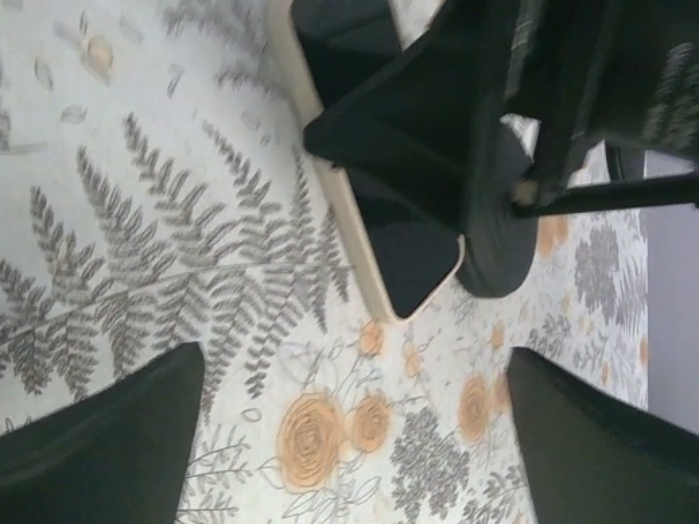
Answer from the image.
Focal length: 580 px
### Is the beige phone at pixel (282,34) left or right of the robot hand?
left

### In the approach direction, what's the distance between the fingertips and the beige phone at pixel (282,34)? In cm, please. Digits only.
13.9

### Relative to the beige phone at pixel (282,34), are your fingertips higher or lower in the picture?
lower

